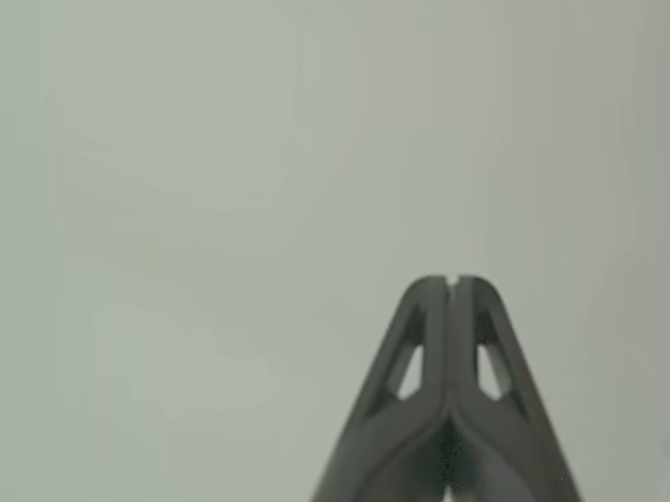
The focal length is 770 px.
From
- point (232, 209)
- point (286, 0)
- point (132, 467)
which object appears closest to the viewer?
point (286, 0)

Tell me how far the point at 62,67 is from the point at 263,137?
164mm

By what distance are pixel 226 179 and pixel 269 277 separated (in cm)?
10.4

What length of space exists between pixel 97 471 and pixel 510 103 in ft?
1.92

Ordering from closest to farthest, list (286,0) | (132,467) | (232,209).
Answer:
(286,0)
(232,209)
(132,467)

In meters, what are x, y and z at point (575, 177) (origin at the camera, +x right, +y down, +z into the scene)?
(0.216, -0.067, 0.666)

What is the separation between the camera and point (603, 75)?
2.031 ft

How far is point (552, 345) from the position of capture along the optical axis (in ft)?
2.48

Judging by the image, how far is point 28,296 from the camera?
29.87 inches

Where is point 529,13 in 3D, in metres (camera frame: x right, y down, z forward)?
(0.155, -0.193, 0.600)

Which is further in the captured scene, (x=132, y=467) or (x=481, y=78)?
(x=132, y=467)

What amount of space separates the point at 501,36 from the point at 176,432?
0.52 meters

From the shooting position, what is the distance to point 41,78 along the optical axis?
2.160 ft

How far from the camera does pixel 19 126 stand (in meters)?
0.68

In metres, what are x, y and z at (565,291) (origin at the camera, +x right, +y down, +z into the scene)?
(0.224, 0.040, 0.724)

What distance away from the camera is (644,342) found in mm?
748

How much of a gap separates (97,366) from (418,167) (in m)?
0.38

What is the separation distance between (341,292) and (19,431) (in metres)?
0.37

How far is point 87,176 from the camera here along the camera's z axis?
697 millimetres

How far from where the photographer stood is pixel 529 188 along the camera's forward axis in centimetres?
67.4

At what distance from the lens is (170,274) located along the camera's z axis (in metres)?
0.74

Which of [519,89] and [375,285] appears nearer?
[519,89]
